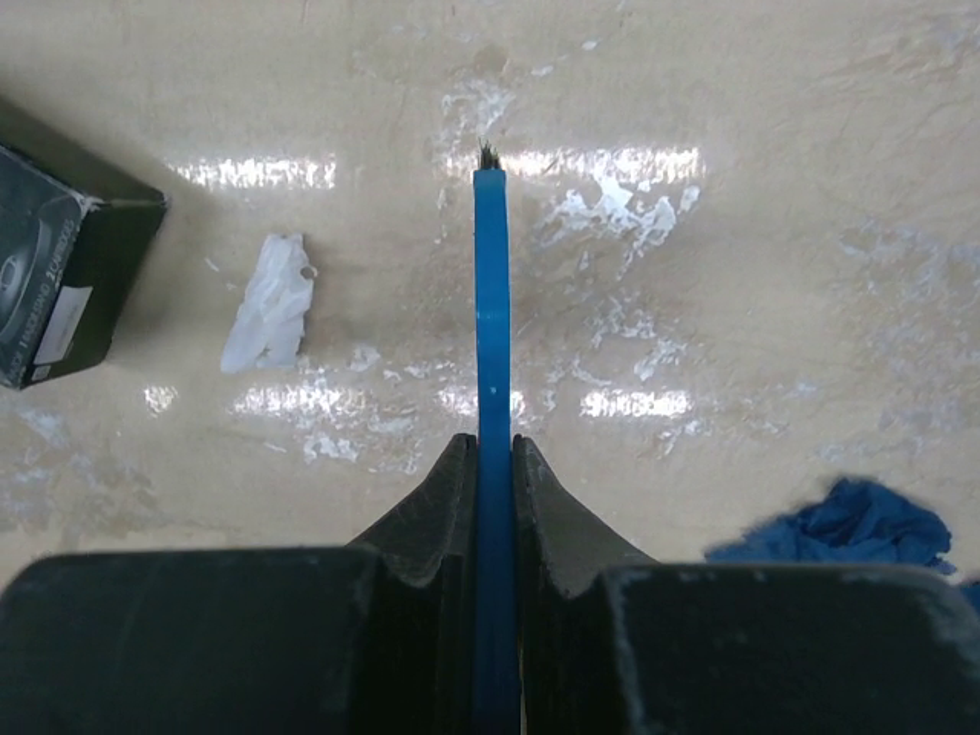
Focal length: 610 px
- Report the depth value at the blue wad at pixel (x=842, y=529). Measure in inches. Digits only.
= 11.7
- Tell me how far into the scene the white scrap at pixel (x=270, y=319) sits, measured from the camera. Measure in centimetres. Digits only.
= 28.5
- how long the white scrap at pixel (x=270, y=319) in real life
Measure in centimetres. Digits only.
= 6.8
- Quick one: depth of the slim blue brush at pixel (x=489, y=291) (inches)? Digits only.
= 5.3
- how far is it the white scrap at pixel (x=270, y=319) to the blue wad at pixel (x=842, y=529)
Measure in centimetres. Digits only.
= 29.8
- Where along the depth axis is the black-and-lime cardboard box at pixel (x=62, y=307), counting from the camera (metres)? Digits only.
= 0.258
